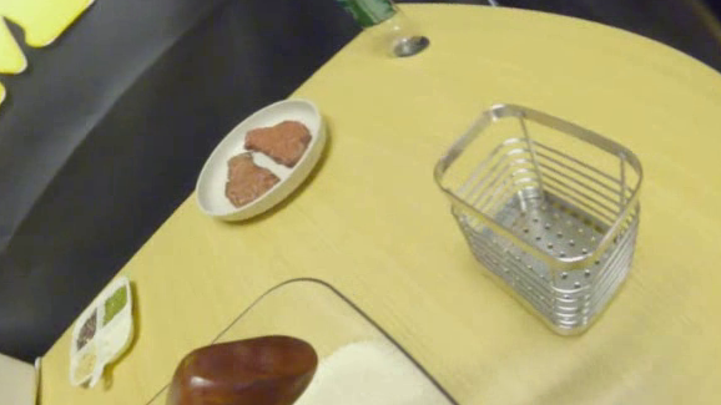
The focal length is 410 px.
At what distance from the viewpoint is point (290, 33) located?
67.3 cm

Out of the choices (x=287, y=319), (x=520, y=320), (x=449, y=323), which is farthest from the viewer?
(x=287, y=319)

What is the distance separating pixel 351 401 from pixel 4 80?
707mm

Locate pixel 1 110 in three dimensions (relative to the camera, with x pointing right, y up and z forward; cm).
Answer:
(-54.5, 21.3, 44.5)

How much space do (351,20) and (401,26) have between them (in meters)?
0.304

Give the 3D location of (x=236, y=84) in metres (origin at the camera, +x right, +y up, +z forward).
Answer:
(-0.195, 0.239, 0.651)

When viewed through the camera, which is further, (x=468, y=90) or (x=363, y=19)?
(x=363, y=19)

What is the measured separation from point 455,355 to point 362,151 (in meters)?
0.264

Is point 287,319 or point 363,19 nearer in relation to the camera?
point 287,319

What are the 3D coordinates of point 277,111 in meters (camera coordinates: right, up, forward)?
(-0.107, 0.147, 0.549)

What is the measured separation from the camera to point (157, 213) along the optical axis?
0.639 m

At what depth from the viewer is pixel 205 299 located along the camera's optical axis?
1.320ft

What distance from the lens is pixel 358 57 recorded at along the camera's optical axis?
0.580 meters

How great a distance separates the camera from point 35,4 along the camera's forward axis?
0.427 meters

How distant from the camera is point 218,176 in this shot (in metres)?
0.548

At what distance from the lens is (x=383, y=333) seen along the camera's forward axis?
0.273m

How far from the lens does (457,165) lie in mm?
350

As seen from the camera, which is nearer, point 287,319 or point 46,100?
point 287,319

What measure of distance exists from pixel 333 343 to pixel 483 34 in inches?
17.53

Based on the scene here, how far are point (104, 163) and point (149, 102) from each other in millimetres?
142

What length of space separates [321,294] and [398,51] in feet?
1.222

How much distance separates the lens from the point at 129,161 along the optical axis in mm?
587

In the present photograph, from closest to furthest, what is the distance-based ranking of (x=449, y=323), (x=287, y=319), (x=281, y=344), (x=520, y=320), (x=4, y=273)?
(x=281, y=344) → (x=520, y=320) → (x=449, y=323) → (x=287, y=319) → (x=4, y=273)
